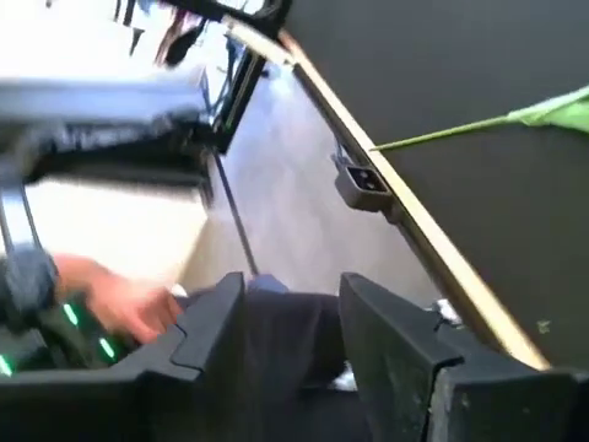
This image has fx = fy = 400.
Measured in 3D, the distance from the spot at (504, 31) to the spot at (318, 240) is 1.7m.
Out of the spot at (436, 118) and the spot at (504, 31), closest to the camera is the spot at (504, 31).
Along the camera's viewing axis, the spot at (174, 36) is 2.5m out.
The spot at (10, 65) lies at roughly 3.1m from the camera.
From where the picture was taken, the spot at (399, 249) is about 1.6m away.
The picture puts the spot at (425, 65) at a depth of 0.4m.
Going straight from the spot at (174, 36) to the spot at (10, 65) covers 1.7m.
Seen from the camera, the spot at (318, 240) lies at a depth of 2.1m.
